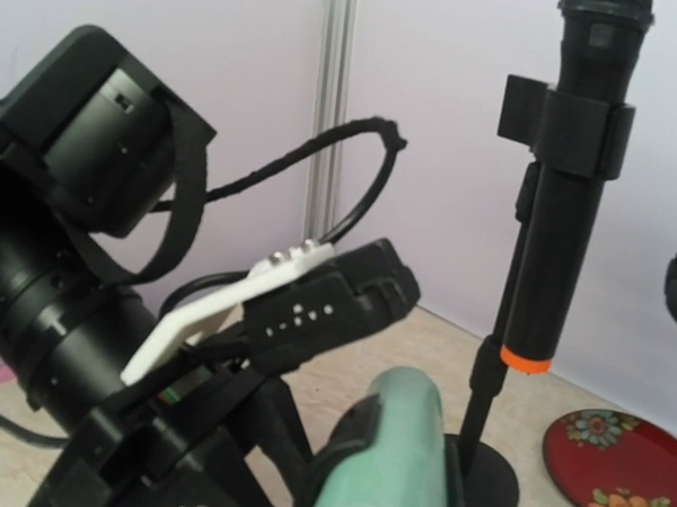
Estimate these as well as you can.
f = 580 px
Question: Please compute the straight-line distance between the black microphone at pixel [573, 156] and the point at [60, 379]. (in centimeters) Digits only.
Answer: 25.0

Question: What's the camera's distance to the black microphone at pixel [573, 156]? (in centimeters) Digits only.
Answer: 27.5

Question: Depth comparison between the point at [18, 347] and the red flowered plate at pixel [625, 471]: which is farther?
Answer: red flowered plate at pixel [625, 471]

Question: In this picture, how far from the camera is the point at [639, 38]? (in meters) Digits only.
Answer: 0.255

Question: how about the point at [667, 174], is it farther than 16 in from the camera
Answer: yep

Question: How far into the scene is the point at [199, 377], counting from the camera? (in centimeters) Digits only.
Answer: 19.9

